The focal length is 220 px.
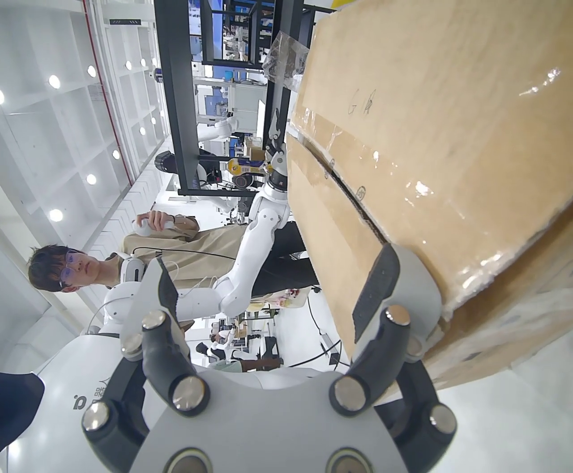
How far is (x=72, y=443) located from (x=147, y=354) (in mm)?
392

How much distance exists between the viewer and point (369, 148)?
0.134 m

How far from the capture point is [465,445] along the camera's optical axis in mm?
220

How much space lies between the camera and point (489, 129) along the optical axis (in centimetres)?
6.9

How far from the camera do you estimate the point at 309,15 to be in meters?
1.142

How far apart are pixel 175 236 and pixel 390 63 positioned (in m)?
0.883

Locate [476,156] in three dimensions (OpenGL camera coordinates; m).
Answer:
(0.069, 0.027, -0.074)

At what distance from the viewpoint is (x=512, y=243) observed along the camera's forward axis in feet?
0.202

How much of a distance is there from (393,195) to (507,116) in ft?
0.176

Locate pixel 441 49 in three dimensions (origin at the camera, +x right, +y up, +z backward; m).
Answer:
(0.069, 0.080, -0.088)

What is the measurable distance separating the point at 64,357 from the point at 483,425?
2.041 ft

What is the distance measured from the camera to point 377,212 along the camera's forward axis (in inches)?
4.84

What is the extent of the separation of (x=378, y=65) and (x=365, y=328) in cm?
15.0

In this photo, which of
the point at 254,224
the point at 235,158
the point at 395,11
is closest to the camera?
the point at 395,11

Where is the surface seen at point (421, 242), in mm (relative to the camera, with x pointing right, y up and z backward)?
(60, -5, -94)

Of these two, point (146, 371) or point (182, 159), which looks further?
point (182, 159)

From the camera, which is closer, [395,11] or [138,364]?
[138,364]

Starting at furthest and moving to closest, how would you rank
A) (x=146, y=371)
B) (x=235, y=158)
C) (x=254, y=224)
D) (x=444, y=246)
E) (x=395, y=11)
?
1. (x=235, y=158)
2. (x=254, y=224)
3. (x=395, y=11)
4. (x=444, y=246)
5. (x=146, y=371)

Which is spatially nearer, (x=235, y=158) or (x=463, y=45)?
(x=463, y=45)

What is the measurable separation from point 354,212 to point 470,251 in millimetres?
79

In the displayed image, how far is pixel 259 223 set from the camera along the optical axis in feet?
1.874

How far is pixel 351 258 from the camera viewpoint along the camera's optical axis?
0.520 ft

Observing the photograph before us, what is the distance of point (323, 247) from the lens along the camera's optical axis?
212 millimetres
